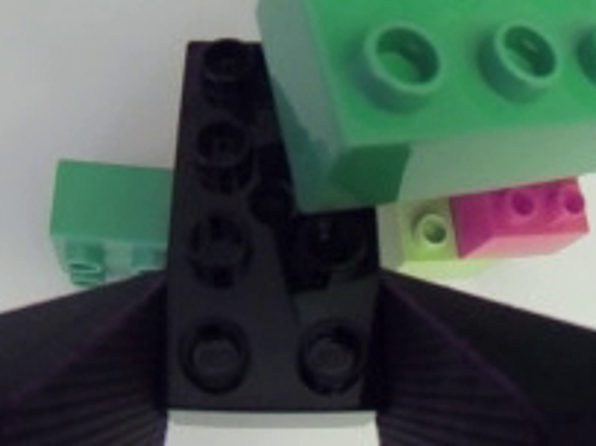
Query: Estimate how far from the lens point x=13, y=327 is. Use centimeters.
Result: 6.8cm
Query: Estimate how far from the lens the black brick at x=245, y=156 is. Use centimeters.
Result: 10.2cm
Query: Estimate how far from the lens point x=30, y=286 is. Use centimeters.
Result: 16.6cm
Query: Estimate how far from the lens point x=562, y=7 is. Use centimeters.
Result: 7.9cm
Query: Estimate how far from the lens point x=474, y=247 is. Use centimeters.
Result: 16.9cm
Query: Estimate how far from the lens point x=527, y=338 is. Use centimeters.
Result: 6.6cm
